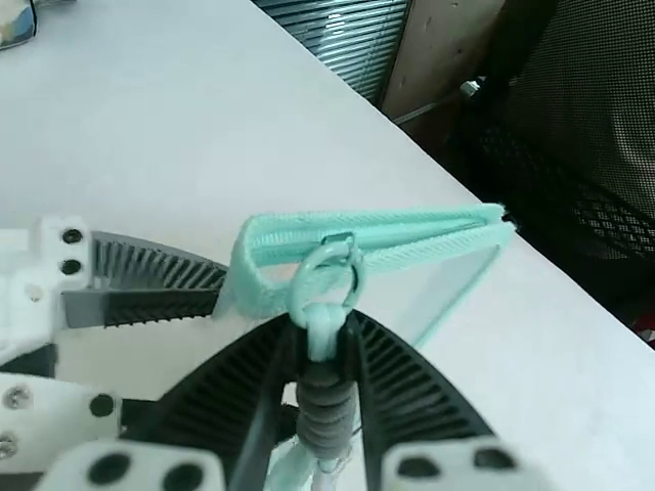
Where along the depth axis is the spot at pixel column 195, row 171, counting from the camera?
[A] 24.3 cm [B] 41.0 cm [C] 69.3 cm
[B]
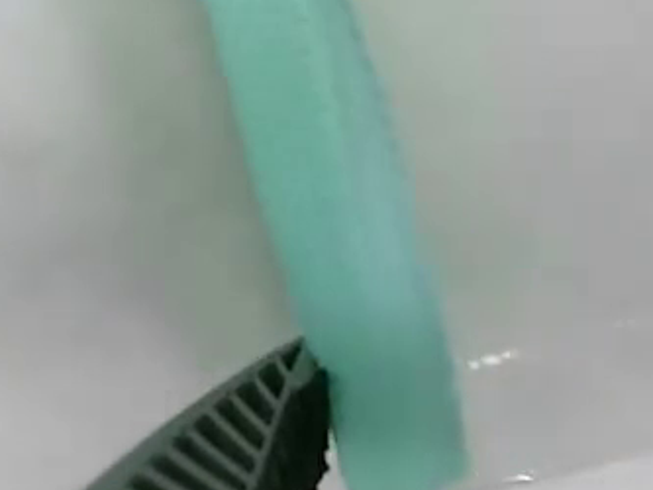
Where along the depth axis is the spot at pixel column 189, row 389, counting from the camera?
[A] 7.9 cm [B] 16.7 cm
[B]
